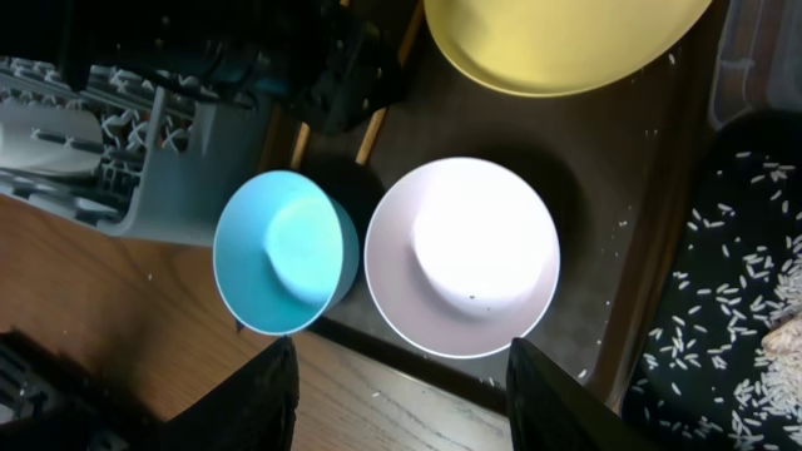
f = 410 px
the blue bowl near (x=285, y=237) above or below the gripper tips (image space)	above
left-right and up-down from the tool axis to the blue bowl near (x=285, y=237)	left: 0.098 metres, down: 0.085 metres
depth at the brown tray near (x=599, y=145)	0.260 metres
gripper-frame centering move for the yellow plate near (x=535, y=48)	right: 0.094 metres, up: 0.066 metres
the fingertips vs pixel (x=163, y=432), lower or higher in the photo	higher
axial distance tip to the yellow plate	0.233 metres
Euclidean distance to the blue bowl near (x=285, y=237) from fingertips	0.274 metres
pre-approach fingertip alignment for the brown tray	right: 0.129 metres, up: 0.009 metres
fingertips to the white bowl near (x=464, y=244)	0.197 metres
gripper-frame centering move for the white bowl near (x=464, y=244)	right: 0.045 metres, down: 0.061 metres
